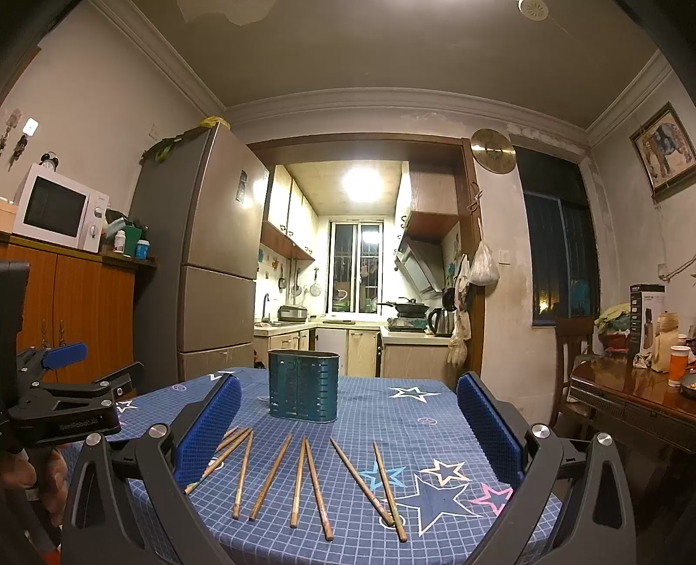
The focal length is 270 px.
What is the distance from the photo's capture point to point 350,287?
3.856 metres

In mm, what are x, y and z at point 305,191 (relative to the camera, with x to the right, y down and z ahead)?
(-492, -1246, 3000)

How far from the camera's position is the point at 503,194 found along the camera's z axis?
1437mm

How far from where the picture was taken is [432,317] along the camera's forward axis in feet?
6.124

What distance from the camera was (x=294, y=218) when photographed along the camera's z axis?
274.4 centimetres

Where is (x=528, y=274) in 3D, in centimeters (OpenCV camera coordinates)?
(113.2, -14.0, 138.9)

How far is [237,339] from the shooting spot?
4.184ft

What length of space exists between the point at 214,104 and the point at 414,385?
231.6 centimetres

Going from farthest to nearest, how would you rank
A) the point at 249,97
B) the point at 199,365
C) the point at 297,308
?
the point at 297,308 > the point at 249,97 > the point at 199,365

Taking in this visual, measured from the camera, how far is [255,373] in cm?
87.8

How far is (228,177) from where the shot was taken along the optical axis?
1.099 meters

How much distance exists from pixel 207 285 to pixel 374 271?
2.990 meters

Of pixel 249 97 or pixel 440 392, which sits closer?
pixel 440 392

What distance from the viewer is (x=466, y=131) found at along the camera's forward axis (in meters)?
1.488

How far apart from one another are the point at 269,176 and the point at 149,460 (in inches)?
94.36

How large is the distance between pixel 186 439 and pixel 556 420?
199.5 centimetres

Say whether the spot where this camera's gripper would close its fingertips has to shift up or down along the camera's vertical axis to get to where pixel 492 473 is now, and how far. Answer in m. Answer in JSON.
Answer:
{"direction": "down", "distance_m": 0.212}

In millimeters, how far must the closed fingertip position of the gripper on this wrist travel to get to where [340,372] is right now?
3219

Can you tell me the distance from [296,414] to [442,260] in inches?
85.85

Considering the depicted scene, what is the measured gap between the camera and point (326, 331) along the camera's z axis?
326.1 centimetres

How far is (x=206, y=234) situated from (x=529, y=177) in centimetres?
210.4

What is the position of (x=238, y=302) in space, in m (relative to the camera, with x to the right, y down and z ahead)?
(-0.548, 0.032, 1.288)

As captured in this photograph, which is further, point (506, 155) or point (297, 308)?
point (297, 308)

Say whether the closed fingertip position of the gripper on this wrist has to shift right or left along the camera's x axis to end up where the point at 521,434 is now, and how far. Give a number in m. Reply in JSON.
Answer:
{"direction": "right", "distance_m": 0.058}

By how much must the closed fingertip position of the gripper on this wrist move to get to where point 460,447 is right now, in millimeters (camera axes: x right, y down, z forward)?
(189, 216, 238)

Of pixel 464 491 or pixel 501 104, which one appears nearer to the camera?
pixel 464 491

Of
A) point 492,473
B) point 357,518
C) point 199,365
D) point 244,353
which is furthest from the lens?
point 244,353
